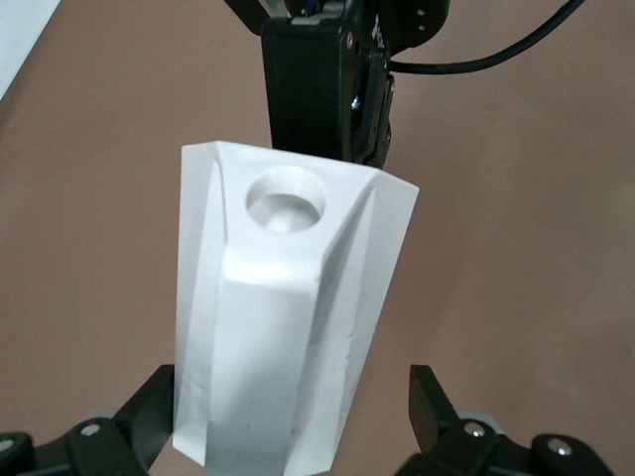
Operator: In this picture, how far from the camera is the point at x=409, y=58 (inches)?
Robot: It's 22.0 in away.
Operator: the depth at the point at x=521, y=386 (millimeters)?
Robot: 512 mm, roughly.
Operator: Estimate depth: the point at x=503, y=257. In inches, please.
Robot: Looks like 20.9 in.
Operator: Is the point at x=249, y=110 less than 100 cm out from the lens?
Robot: yes
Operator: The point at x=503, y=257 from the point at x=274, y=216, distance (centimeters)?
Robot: Best guess: 49.9 cm.
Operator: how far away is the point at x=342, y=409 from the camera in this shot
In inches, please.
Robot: I'd say 5.1 in.
